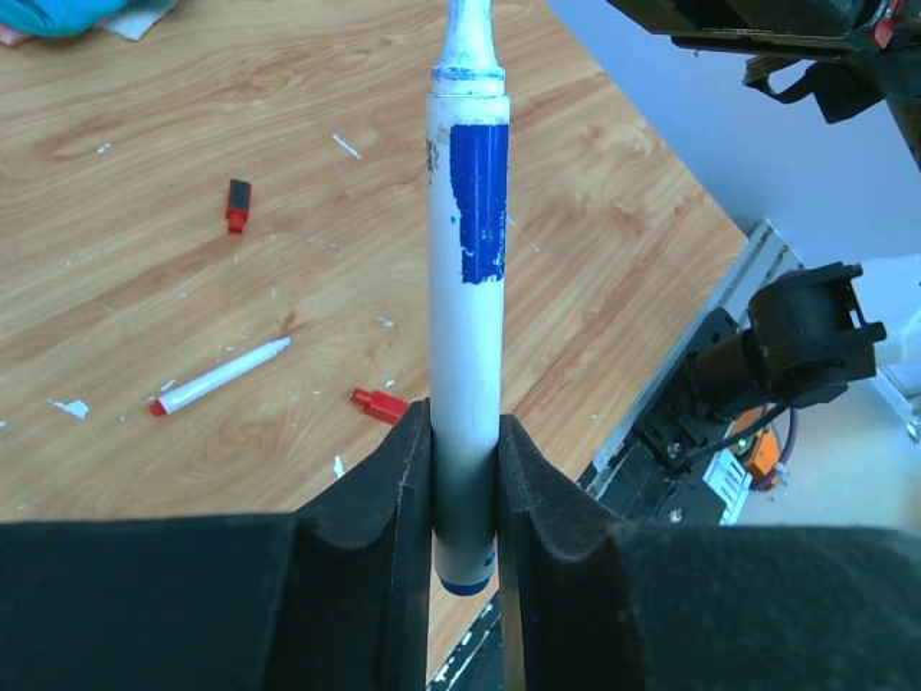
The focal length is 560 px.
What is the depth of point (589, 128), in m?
0.586
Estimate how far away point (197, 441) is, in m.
0.291
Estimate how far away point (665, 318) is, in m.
0.519
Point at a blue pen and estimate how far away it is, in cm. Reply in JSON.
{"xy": [468, 288], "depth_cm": 10.2}
